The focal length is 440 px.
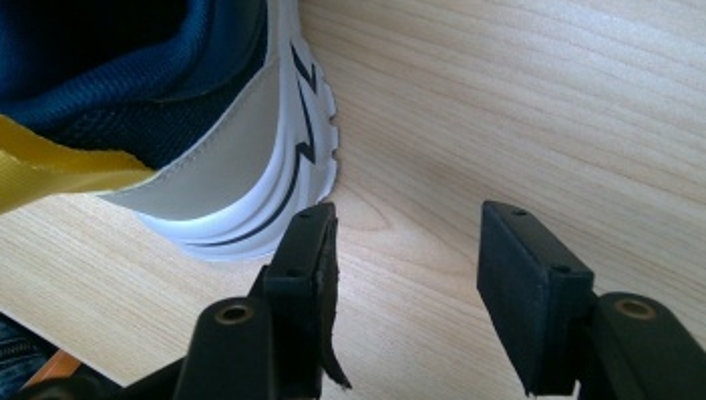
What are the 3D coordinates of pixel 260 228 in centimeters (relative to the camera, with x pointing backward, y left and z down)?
(-15.3, 3.2, 1.0)

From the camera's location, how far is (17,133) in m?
0.079

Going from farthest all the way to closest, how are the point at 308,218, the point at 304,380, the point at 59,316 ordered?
the point at 59,316 → the point at 308,218 → the point at 304,380

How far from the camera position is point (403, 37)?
0.569 ft

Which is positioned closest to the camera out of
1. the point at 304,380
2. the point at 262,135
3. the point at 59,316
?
the point at 304,380

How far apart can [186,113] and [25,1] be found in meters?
0.057

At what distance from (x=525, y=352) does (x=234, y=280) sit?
0.452ft

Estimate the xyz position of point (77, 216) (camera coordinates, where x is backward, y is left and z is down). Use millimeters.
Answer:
(-206, 127, 8)

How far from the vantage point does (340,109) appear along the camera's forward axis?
0.179m

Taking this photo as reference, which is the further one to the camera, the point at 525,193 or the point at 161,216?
the point at 525,193

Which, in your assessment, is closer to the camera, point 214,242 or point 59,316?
point 214,242

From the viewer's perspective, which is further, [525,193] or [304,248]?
[525,193]

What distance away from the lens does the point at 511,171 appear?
16.5cm

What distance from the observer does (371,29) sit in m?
0.176

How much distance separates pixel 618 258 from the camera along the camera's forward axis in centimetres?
15.6

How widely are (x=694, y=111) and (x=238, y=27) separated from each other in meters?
0.157

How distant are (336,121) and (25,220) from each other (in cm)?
15.8

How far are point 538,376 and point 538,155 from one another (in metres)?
0.107

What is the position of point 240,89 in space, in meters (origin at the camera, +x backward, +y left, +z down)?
(-0.119, 0.030, -0.030)

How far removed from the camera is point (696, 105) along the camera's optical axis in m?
0.150

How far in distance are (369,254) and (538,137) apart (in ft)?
0.261

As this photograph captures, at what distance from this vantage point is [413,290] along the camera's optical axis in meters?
0.173

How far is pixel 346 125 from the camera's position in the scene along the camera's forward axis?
179mm
